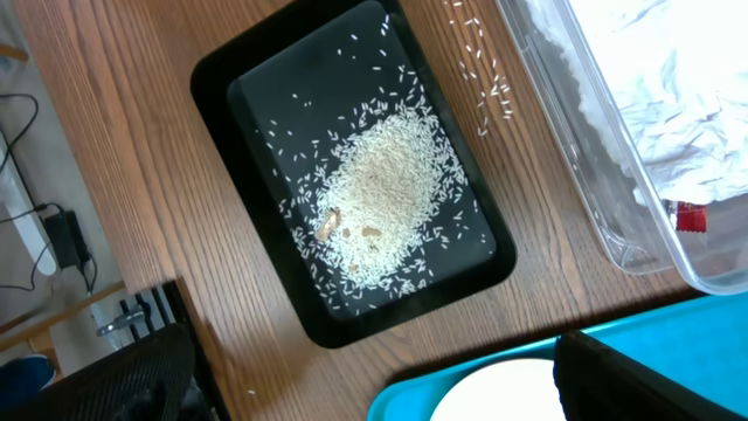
Input: How far do I need to slide sideways to line up with the black tray at [282, 68]?
[A] 8.5 centimetres left
[B] 8.5 centimetres right
Output: A
Input: I need to center on the teal tray at [684, 338]. Shift left or right?
[A] right
[B] left
Output: A
Input: Still short of the teal tray at [684, 338] after the jaws advance 30 centimetres straight ahead?
[A] No
[B] Yes
Output: A
